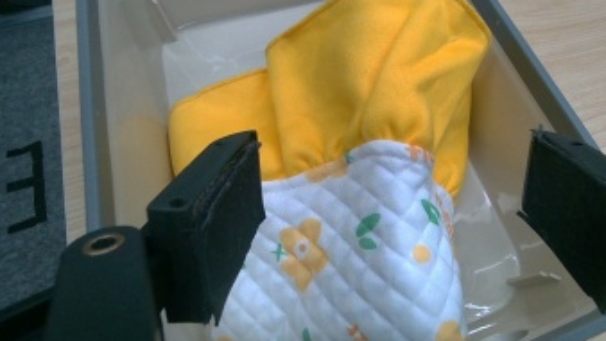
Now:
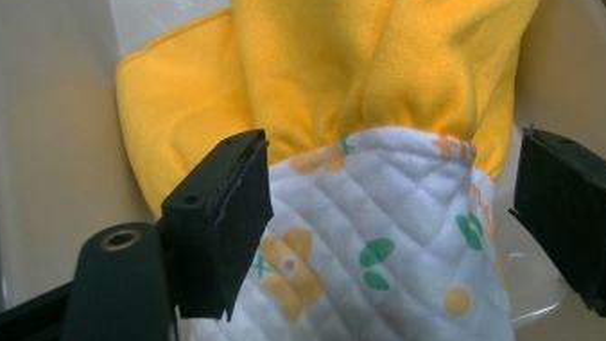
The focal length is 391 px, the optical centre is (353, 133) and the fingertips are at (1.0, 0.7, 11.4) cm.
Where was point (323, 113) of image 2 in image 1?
[332, 139]
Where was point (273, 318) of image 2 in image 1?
[287, 292]
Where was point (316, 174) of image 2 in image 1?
[325, 181]
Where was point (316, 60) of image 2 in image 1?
[328, 103]
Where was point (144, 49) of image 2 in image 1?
[195, 95]
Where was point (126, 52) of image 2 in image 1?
[179, 97]
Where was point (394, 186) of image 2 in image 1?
[381, 178]
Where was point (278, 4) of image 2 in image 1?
[303, 66]
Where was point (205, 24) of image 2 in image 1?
[244, 79]
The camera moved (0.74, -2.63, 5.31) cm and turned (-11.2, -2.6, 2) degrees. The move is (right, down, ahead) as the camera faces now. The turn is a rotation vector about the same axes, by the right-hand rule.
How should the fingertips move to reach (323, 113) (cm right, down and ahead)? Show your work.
In image 1: (332, 139)
Lens distortion: small
Without the rotation = (332, 139) rotated by (11.2, 2.6, -2) degrees = (348, 62)
Disparity in y = 62 - 113 = -51 px
Pixels from centre = 62 - 133 = -71 px
Depth = (focal length * move down - pixels from centre * move ahead) / disparity = (391 * (-2.63) - (-71) * 5.31) / (-51) = (-1028.33 - (-377.01)) / (-51) = -651.32 / (-51) = 12.8 cm
Right of the camera = (x - centre x) * depth / focal length = (323 - 353) * 12.8 / 391 = -1.0 cm
Down from the camera = (y - centre y) * depth / focal length = (113 - 133) * 12.8 / 391 = -0.7 cm
From the fingertips = (right, down, depth) - fingertips = (-1.0, -0.7, 12.8) - (1.0, 0.7, 11.4) = (-2.0, -1.4, 1.4) cm
Between the fingers? no
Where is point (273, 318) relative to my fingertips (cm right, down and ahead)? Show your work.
In image 1: (287, 292)
Lens distortion: small
Without the rotation = (287, 292) rotated by (11.2, 2.6, -2) degrees = (312, 210)
Disparity in y = 210 - 318 = -108 px
Pixels from centre = 210 - 133 = 77 px
Depth = (focal length * move down - pixels from centre * move ahead) / disparity = (391 * (-2.63) - 77 * 5.31) / (-108) = (-1028.33 - 408.87) / (-108) = -1437.2 / (-108) = 13.3 cm
Right of the camera = (x - centre x) * depth / focal length = (273 - 353) * 13.3 / 391 = -2.7 cm
Down from the camera = (y - centre y) * depth / focal length = (318 - 133) * 13.3 / 391 = 6.3 cm
From the fingertips = (right, down, depth) - fingertips = (-2.7, 6.3, 13.3) - (1.0, 0.7, 11.4) = (-3.7, 5.6, 1.9) cm
Between the fingers? no
